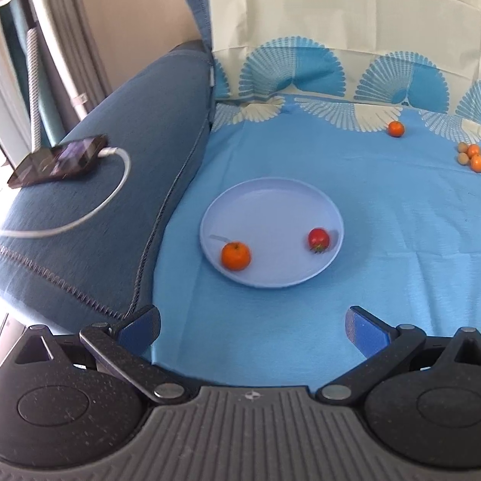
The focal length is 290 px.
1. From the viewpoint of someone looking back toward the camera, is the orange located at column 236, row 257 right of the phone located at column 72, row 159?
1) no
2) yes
1) no
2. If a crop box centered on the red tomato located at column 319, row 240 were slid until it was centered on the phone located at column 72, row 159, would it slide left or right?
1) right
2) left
2) left
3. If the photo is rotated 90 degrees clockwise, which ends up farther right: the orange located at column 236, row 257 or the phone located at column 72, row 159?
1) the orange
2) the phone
2) the phone
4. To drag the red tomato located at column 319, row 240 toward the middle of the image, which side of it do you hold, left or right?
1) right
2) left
2) left
